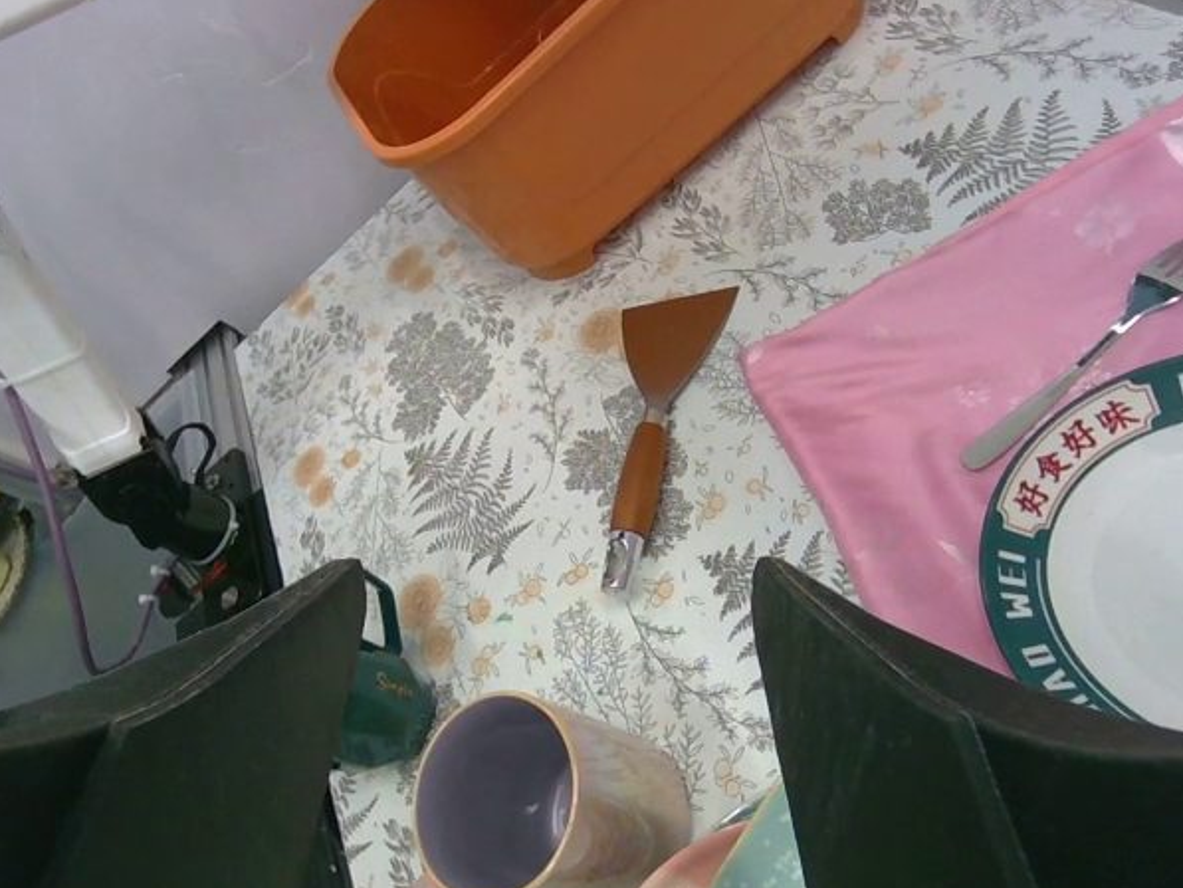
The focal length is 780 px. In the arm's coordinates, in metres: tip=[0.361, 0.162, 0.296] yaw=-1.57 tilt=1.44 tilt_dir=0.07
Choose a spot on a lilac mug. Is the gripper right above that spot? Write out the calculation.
Lilac mug: at (543, 803)
Going straight down, the gripper lands at: (868, 793)
Error right in the picture ≈ -0.159 m
Error up in the picture ≈ 0.005 m
Picture right, in the arm's axes = (cos(yaw), sin(yaw)) = (cos(-1.57), sin(-1.57)) = (0.001, -1.000)
Picture up, in the arm's axes = (-sin(yaw), cos(yaw)) = (1.000, 0.001)
Move = error right × picture right + error up × picture up = -0.159 × (0.001, -1.000) + 0.005 × (1.000, 0.001) = (0.005, 0.159) m
New position = tip + move = (0.361, 0.162) + (0.005, 0.159) = (0.366, 0.321) m
Length of the move = √(0.005² + 0.159²) = 0.159 m
Lined up (within 0.02 m)? 0.159 ≥ 0.02, so no
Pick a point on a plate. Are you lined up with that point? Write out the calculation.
Plate: at (1088, 546)
Going straight down, the gripper lands at: (868, 793)
Error right in the picture ≈ 0.115 m
Error up in the picture ≈ 0.092 m
Picture right, in the arm's axes = (cos(yaw), sin(yaw)) = (cos(-1.57), sin(-1.57)) = (0.001, -1.000)
Picture up, in the arm's axes = (-sin(yaw), cos(yaw)) = (1.000, 0.001)
Move = error right × picture right + error up × picture up = 0.115 × (0.001, -1.000) + 0.092 × (1.000, 0.001) = (0.092, -0.115) m
New position = tip + move = (0.361, 0.162) + (0.092, -0.115) = (0.453, 0.047) m
Length of the move = √(0.092² + (-0.115)²) = 0.147 m
Lined up (within 0.02 m)? 0.147 ≥ 0.02, so no
